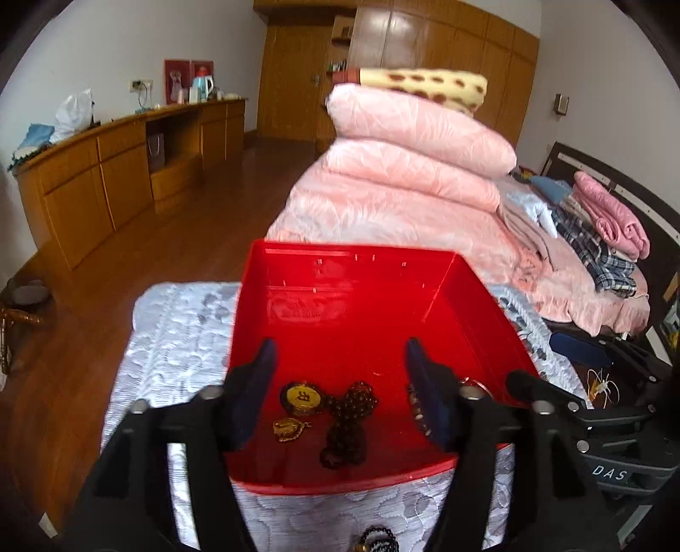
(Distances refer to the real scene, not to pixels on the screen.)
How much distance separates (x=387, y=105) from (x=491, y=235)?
1.665ft

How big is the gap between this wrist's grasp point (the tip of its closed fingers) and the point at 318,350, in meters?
0.126

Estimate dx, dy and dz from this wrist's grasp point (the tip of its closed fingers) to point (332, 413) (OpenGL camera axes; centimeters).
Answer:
(-0.7, -7.5, -6.4)

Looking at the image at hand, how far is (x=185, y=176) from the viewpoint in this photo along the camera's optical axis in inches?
59.92

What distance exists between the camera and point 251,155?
8.070 ft

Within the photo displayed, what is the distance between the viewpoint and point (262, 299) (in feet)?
0.919

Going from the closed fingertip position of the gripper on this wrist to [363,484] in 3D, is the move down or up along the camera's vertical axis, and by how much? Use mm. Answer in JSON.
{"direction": "down", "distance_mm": 84}

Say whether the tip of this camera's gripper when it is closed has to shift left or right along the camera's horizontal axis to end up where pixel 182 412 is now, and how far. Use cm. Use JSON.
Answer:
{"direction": "left", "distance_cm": 5.0}

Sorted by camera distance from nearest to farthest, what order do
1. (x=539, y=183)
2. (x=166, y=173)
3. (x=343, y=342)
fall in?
(x=343, y=342) < (x=166, y=173) < (x=539, y=183)

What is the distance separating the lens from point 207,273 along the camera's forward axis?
3.326 ft

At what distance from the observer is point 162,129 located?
1354 millimetres

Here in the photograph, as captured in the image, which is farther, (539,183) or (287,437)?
(539,183)

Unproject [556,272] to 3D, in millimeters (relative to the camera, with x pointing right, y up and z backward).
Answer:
(723, 22, -661)

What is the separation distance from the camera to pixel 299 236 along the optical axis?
692mm

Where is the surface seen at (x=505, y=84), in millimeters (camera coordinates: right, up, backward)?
(2055, 2446, -2087)

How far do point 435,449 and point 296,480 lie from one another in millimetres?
119

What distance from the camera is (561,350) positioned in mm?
146

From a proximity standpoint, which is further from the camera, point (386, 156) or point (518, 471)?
point (386, 156)

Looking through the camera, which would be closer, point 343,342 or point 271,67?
point 343,342

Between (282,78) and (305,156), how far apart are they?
1599 millimetres

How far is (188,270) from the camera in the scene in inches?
39.45

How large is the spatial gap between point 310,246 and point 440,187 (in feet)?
2.212

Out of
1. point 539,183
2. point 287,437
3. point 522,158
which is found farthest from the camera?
point 522,158

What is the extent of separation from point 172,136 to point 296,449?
2.293 metres

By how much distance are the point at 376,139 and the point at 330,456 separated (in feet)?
2.717

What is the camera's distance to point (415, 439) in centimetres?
18.7

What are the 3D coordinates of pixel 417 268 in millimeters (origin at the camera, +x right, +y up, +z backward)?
(95, 14, -317)
